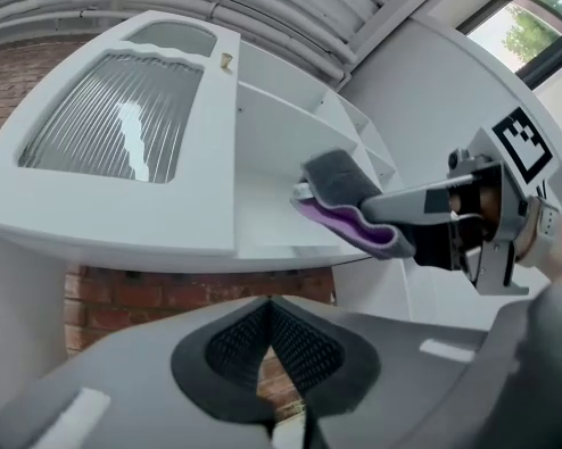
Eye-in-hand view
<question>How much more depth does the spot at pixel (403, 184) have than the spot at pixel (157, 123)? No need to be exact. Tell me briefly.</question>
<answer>Something like 18 inches.</answer>
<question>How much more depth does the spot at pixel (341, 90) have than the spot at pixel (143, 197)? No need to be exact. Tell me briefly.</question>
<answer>Something like 48 inches.</answer>
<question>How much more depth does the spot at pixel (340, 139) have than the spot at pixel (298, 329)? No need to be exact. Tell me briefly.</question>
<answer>Something like 14 inches.</answer>
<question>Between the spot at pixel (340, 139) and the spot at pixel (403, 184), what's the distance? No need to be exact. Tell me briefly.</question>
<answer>roughly 15 inches</answer>
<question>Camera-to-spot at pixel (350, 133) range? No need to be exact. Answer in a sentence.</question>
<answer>It's roughly 20 inches from the lens.</answer>
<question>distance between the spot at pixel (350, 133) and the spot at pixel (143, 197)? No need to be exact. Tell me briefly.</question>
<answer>approx 23 inches</answer>
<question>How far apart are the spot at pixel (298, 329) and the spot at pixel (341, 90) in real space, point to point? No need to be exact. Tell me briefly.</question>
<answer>Roughly 76 inches.</answer>
